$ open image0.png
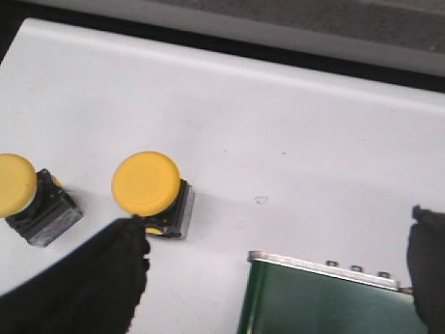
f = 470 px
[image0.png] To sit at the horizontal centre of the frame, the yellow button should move right.
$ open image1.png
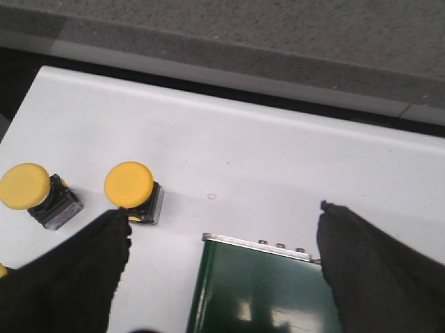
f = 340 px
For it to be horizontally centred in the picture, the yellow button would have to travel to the right.
